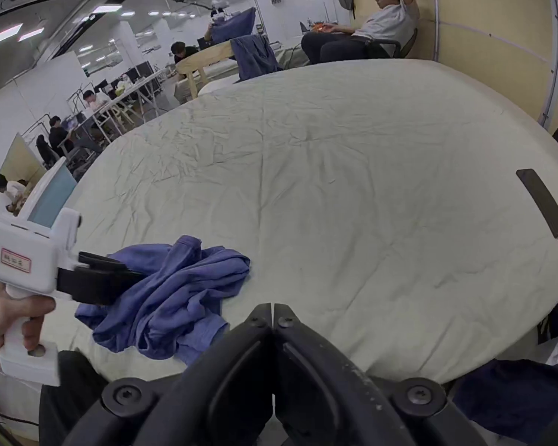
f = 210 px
foreground pick, the spot at [314, 120] vs the spot at [262, 252] - The spot at [262, 252]
foreground pick, the spot at [248, 144] vs the spot at [306, 60] - The spot at [248, 144]
foreground pick, the spot at [325, 221] vs the spot at [321, 119] - The spot at [325, 221]
distance from the spot at [321, 119] to the spot at [439, 109] - 0.33 m
the spot at [439, 109] z-depth - 0.39 m
